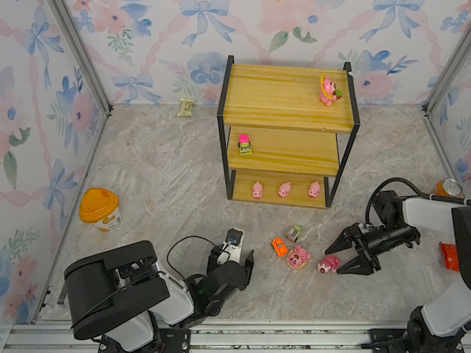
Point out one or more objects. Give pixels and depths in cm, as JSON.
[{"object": "pink bear sunflower toy", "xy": [329, 93], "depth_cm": 72.4}, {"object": "pink green toy car", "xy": [245, 144], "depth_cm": 86.0}, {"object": "orange lid plastic jar", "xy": [99, 207], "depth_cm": 85.1}, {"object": "green box toy truck", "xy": [295, 230], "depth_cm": 89.9}, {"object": "wooden three-tier shelf", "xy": [287, 131], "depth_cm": 72.0}, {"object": "pink bear donut toy", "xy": [297, 258], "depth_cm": 85.5}]
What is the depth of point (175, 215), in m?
0.963
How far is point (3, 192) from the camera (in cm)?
73.9
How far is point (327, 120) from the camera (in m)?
0.728
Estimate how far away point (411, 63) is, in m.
1.118
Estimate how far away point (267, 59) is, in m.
1.109
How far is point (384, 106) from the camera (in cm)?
123.7
